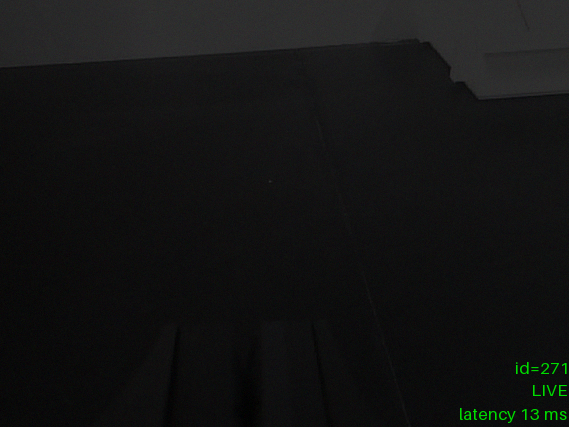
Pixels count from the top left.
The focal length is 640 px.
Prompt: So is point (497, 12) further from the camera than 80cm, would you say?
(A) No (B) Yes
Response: A

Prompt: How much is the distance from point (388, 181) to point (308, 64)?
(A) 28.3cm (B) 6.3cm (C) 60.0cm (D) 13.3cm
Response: A

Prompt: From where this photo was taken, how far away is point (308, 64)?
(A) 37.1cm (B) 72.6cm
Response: B

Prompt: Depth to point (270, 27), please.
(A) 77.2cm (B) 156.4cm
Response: A

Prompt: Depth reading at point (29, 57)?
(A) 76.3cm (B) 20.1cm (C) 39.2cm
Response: A

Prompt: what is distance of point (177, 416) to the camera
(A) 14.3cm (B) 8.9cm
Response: B

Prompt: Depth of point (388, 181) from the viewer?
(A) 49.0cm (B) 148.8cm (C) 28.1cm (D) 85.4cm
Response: A

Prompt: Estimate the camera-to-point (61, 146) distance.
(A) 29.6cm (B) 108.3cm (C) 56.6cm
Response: C

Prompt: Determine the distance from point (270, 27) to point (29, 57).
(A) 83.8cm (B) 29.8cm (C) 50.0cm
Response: B

